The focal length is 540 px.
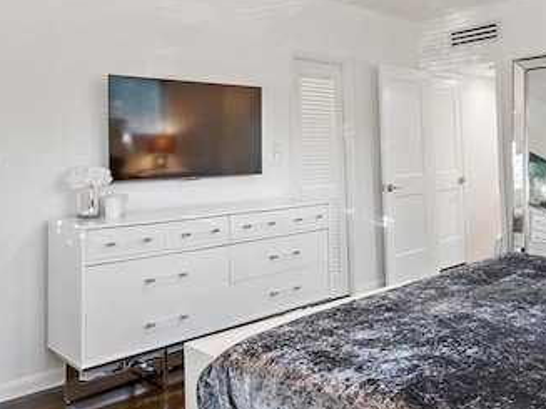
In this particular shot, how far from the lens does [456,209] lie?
18.1ft

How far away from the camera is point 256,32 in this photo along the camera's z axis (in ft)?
12.8

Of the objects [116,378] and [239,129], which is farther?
[239,129]

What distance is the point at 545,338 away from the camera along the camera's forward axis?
1476 mm

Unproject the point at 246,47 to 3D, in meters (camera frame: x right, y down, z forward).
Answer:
(-0.19, -1.16, 3.86)

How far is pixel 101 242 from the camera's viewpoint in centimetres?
276

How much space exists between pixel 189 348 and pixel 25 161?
1594mm

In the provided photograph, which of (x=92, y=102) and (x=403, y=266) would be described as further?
(x=403, y=266)

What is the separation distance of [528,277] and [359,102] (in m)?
2.74

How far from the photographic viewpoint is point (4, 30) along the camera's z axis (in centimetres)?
287

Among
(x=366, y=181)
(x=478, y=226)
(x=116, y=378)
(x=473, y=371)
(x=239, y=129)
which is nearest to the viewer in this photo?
(x=473, y=371)

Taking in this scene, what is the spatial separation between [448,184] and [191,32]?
3.13 m

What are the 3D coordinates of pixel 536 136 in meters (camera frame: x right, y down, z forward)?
(2.14, -0.56, 4.15)

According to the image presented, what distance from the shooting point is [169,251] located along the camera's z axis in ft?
9.81

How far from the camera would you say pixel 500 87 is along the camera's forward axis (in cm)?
442

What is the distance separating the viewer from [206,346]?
6.52ft

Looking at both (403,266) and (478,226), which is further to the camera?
(478,226)

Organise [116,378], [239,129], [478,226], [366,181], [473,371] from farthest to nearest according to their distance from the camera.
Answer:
[478,226], [366,181], [239,129], [116,378], [473,371]

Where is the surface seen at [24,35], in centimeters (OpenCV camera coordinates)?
(-133, -92, 293)

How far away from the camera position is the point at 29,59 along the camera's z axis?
296cm

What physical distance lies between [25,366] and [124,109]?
148cm

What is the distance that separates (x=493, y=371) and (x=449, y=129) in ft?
14.7

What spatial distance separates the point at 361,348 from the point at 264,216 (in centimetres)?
200
